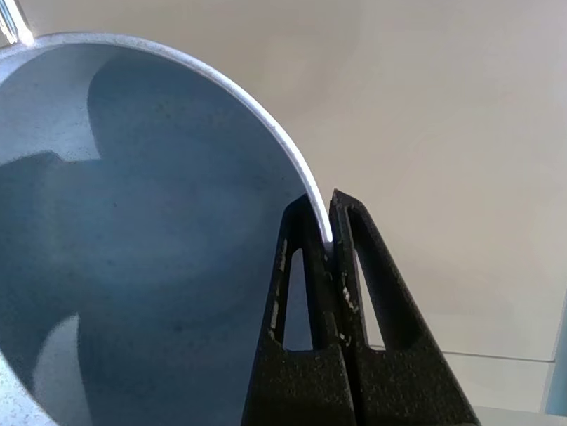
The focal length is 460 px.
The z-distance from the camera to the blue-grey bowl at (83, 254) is 17.8 centimeters.
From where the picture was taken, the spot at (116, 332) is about 17.8 centimeters away.
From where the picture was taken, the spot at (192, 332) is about 17.9 centimeters away.
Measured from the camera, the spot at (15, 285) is 16.5 centimeters away.
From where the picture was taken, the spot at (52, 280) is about 17.4 centimeters away.
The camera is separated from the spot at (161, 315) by 18.2 centimeters.
